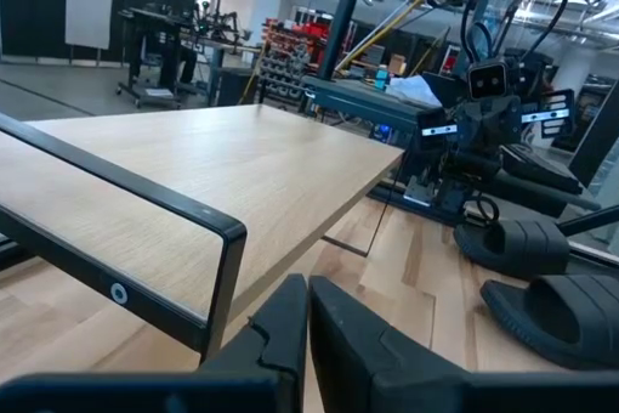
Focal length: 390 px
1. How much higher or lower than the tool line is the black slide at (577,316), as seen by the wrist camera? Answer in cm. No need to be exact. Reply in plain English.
The vertical component of the black slide at (577,316)'s offset from the gripper axis, in the wrist image, is 17 cm down.
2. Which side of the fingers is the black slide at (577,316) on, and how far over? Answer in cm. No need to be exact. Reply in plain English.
Measured left/right from the fingertips, the black slide at (577,316) sits 31 cm right.
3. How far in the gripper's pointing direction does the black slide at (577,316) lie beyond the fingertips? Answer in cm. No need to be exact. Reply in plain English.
The forward distance from the fingertips along the gripper's pointing direction to the black slide at (577,316) is 25 cm.
